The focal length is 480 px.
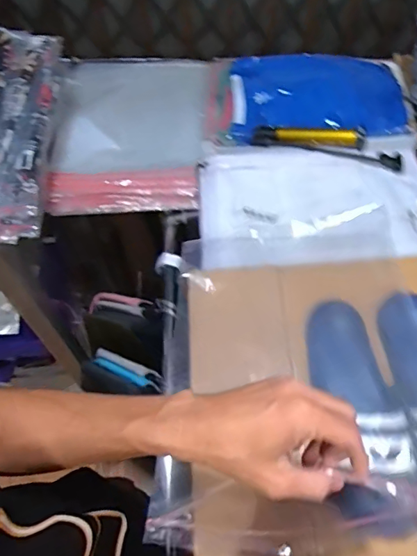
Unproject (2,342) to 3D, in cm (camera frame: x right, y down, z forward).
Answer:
(-42.1, 12.6, 103.5)

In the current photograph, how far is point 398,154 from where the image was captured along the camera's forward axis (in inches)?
30.04

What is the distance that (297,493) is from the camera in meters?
0.388

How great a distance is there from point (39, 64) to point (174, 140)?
1.049 ft

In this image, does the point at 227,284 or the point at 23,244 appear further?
the point at 23,244

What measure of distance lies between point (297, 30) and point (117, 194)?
4.253 ft

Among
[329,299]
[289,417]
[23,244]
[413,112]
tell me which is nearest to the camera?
[289,417]

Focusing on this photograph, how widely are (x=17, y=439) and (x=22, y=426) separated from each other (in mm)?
11

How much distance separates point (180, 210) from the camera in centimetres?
89.5

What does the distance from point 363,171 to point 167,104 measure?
0.488 m

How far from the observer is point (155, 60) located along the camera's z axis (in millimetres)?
1080

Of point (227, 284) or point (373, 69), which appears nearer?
point (227, 284)

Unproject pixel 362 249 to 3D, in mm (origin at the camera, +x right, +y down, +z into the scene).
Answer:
(225, -43, 685)

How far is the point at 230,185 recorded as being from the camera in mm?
748

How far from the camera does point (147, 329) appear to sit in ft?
3.089

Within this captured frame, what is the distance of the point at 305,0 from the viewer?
1.669 m

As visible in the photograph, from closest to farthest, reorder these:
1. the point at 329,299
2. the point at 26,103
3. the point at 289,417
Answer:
the point at 289,417
the point at 329,299
the point at 26,103

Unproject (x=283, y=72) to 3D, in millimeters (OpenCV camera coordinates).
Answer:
(150, -409, 909)

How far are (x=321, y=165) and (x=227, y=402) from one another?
501 millimetres

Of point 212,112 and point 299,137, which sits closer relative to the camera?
point 299,137

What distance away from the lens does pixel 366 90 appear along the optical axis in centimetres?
91.4

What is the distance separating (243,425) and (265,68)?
754mm

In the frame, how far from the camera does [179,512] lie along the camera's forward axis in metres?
0.472
